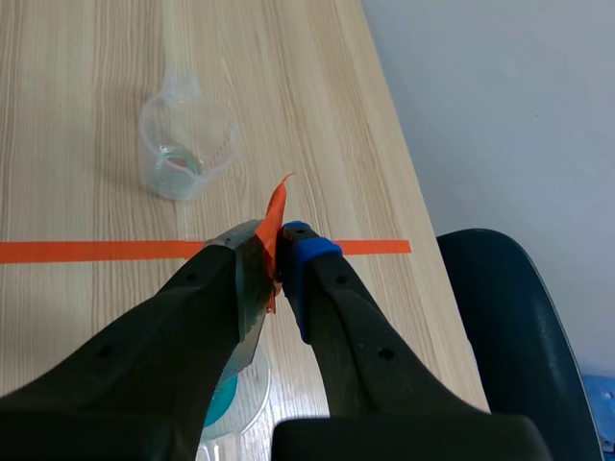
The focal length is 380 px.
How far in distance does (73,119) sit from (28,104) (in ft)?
0.135

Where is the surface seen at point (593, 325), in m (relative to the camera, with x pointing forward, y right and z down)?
(1.417, 1.071, 0.371)

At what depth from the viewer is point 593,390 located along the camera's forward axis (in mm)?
1644

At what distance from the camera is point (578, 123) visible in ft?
2.872

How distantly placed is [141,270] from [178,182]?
96 millimetres

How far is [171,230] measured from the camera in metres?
0.401

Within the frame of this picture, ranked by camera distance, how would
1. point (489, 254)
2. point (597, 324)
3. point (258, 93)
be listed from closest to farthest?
point (258, 93)
point (489, 254)
point (597, 324)

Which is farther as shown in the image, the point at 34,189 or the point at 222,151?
the point at 222,151

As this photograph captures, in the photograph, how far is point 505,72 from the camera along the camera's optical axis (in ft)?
2.794

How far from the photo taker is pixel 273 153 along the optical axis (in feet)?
1.678

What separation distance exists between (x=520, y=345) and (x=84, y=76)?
668 mm

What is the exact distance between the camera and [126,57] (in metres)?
0.454

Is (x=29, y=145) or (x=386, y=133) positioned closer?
(x=29, y=145)

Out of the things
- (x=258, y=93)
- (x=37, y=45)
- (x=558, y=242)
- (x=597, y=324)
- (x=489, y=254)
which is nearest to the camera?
(x=37, y=45)

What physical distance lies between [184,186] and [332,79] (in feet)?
1.157

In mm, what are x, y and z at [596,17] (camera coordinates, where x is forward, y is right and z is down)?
(717, 547, -407)

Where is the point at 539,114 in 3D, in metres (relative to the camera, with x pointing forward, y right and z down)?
(0.893, 0.545, -0.273)

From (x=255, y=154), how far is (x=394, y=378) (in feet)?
1.512

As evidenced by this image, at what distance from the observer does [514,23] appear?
0.774 m

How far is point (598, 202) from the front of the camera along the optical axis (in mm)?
1012

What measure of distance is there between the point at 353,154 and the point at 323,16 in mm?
294

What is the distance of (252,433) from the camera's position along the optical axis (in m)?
0.366
